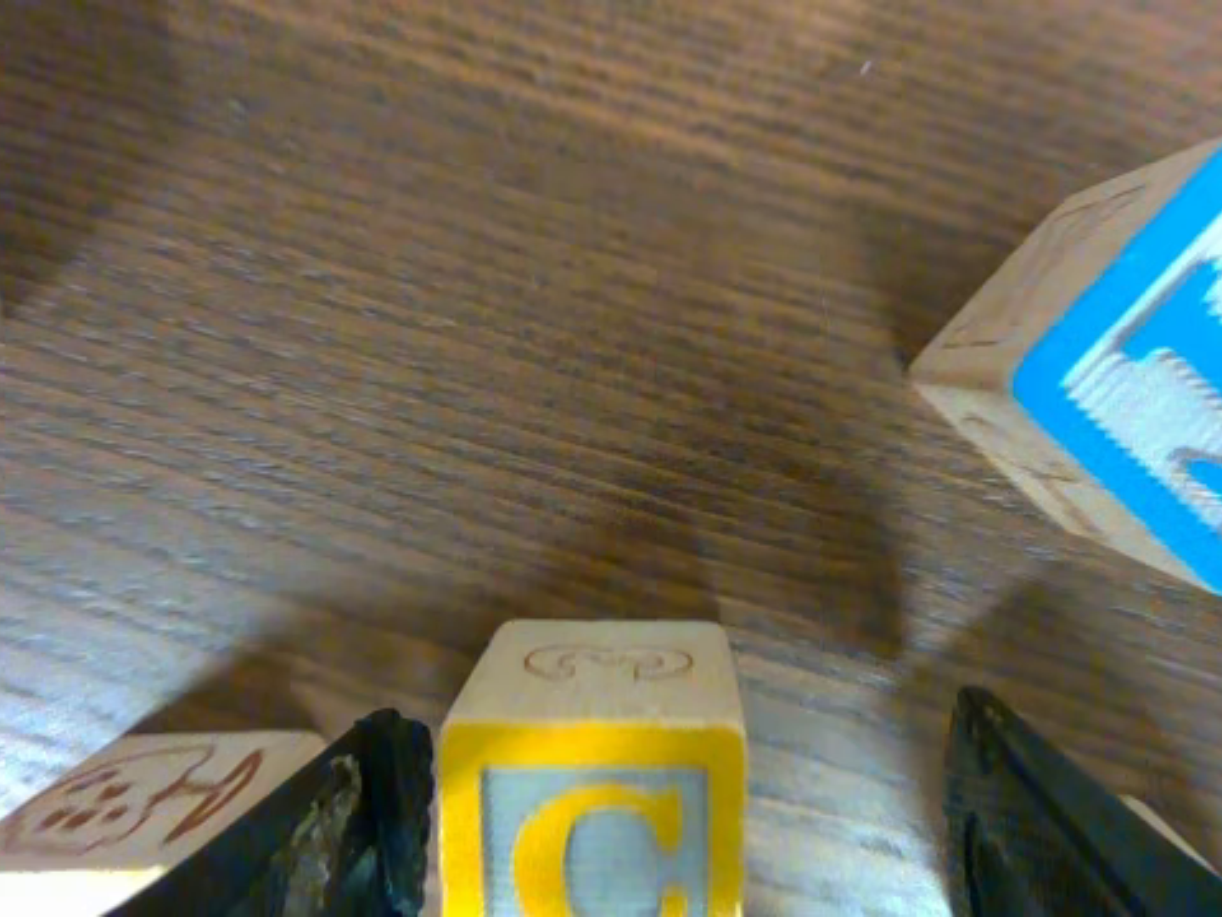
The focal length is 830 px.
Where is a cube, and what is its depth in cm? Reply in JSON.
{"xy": [591, 762], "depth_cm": 7.9}
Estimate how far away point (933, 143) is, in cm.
10.0
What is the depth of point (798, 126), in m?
0.100
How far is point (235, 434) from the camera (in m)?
0.106
